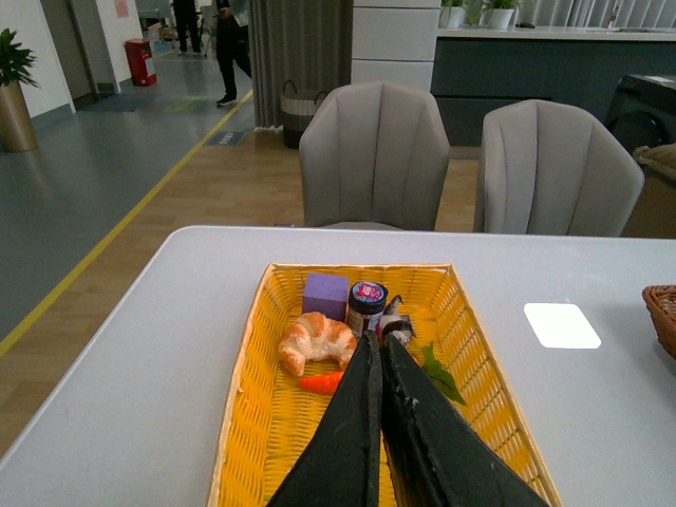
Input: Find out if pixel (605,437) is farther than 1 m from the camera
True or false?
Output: False
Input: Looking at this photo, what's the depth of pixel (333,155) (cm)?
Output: 124.6 cm
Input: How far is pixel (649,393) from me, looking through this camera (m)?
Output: 0.514 m
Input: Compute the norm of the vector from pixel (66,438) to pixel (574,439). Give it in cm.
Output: 55.5 cm
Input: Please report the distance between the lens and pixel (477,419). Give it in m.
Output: 0.450 m
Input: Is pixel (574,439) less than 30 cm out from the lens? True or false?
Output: False
